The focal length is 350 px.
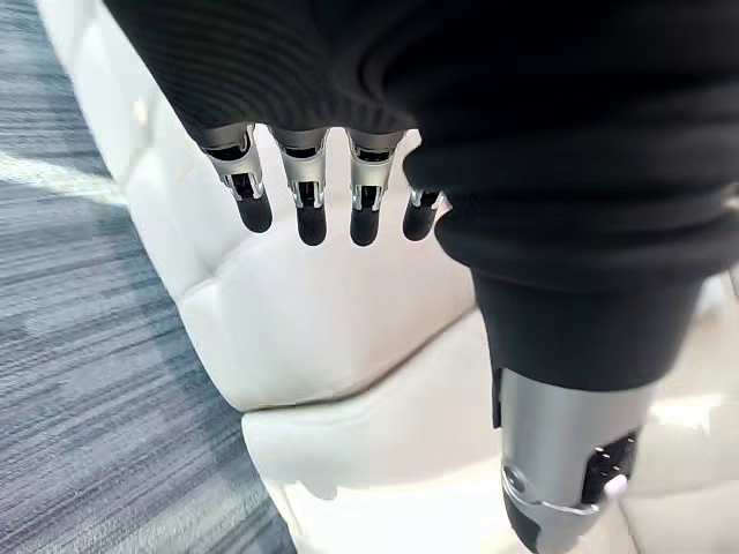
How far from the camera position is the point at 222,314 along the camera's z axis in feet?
1.704

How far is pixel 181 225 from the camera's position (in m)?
0.558

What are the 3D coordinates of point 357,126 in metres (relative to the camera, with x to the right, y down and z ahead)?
(-0.005, -0.040, 0.087)

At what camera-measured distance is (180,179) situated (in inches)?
21.28

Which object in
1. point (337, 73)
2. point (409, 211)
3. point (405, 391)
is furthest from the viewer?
point (405, 391)

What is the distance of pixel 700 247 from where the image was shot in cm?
5.0

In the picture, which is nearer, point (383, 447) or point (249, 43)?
point (249, 43)

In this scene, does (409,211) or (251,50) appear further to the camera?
(409,211)

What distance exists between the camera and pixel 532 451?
0.072 metres

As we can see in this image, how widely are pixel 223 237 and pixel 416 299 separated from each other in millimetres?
288

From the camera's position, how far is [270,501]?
65.7 centimetres

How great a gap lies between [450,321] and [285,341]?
210 millimetres

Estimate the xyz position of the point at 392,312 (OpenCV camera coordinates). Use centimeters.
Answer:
(1.5, 2.9, 40.1)

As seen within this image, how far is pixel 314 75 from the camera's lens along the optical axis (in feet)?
0.220

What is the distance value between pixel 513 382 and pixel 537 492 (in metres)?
0.027

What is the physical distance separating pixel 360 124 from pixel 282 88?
21mm

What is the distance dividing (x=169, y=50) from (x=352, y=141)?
0.064 metres

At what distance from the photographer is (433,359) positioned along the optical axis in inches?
16.54

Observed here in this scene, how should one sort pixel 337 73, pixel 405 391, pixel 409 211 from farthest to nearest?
1. pixel 405 391
2. pixel 409 211
3. pixel 337 73

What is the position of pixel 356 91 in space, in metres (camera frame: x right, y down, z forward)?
(-0.004, -0.038, 0.068)

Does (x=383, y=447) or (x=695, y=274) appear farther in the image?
(x=383, y=447)

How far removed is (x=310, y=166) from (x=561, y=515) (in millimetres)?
141

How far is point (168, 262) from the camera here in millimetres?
599
